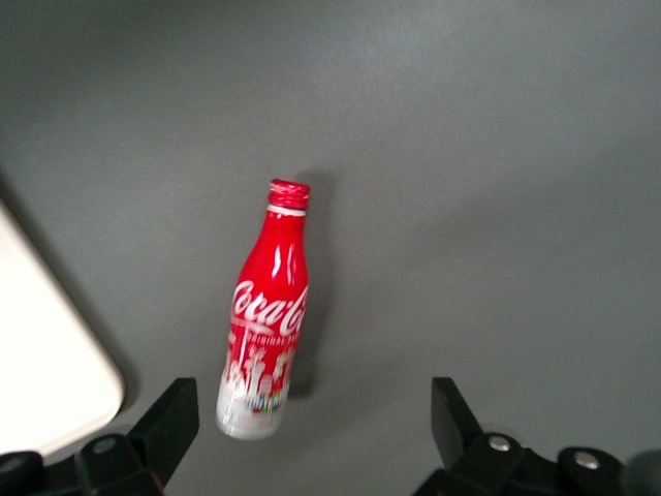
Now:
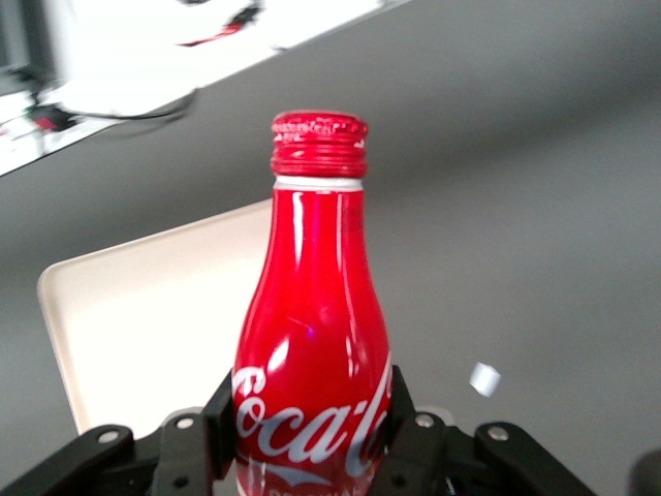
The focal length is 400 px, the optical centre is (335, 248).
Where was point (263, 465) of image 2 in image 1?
moved
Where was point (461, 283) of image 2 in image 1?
[191, 185]
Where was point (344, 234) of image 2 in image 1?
moved
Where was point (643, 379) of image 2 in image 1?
[461, 249]
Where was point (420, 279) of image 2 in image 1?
[134, 195]
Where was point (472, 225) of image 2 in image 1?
[178, 95]
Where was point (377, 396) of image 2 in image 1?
moved
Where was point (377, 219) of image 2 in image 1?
[40, 122]
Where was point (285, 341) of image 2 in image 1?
moved
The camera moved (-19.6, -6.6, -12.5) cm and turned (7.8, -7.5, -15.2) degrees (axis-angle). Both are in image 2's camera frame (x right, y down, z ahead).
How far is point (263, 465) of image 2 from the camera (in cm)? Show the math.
In image 1: it moved, so can't triangulate
Depth ~ 11.5 cm
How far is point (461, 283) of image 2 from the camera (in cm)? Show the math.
In image 1: (191, 185)
Lens distortion: small
With the camera's turn undone = (191, 185) rotated by (-7.8, 7.5, 15.2) degrees = (262, 214)
Disparity in x = 262 - 461 = -199 px
Pixels from centre = 262 - 335 = -73 px
Depth = (focal length * move right - pixels from centre * move ahead) / disparity = (400 * (-19.6) - (-73) * (-12.5)) / (-199) = (-7840 - 912.5) / (-199) = -8752.5 / (-199) = 44.0 cm
